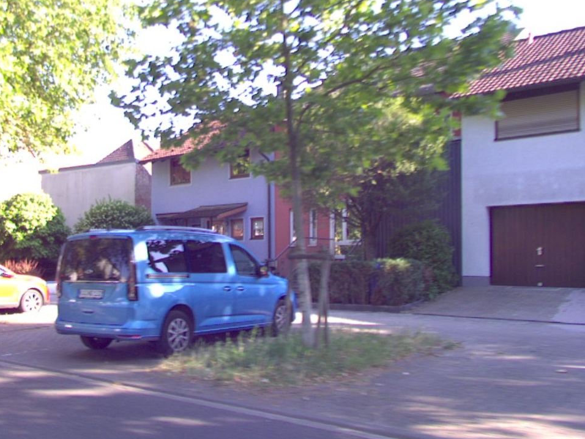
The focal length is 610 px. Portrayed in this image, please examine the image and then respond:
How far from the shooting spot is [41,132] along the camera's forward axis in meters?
20.3

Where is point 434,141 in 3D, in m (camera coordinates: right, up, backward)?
(1.87, 1.01, -8.70)

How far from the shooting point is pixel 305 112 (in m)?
8.70

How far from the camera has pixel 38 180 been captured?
38188 millimetres

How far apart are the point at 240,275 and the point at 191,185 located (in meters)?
17.6

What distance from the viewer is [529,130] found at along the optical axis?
56.6 ft

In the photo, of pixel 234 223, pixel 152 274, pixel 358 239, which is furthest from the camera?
pixel 234 223

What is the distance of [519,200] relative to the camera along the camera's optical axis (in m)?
17.2

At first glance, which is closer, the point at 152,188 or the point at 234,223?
the point at 234,223

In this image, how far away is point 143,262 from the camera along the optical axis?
26.0ft

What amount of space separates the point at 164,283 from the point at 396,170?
31.2 ft

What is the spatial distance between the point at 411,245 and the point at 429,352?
8075 mm

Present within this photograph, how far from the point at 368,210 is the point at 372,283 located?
2.80 m

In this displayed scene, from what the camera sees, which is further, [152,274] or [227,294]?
[227,294]

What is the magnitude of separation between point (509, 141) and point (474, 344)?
29.1 feet

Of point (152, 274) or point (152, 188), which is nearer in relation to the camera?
point (152, 274)

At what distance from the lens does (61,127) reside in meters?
17.9

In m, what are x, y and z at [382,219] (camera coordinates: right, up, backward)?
(2.64, -0.02, -19.22)

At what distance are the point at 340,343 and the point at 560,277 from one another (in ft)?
32.9

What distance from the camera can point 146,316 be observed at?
7855mm

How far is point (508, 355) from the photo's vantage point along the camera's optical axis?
8887 mm

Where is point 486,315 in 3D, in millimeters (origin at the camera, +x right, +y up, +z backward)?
(4175, -2066, -14229)

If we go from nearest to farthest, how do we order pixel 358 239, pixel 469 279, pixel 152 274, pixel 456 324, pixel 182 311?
pixel 152 274, pixel 182 311, pixel 456 324, pixel 469 279, pixel 358 239
